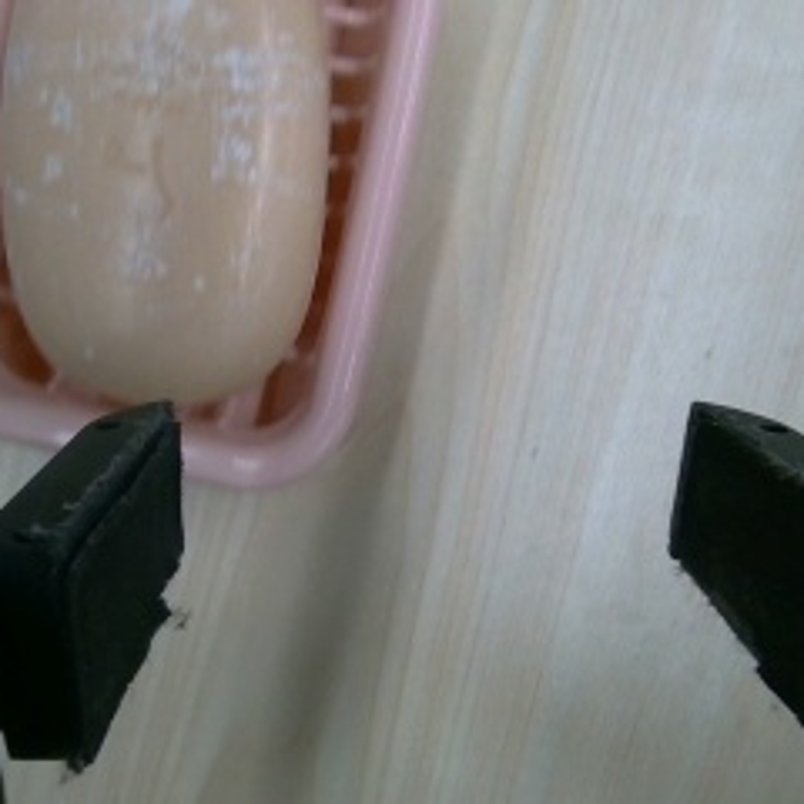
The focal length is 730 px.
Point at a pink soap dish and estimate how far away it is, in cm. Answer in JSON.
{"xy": [262, 433], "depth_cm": 13.7}
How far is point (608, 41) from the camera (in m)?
0.16
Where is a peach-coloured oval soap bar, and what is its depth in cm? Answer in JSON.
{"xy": [165, 105], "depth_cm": 11.6}
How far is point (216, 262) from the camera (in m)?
0.12
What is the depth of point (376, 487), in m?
0.17
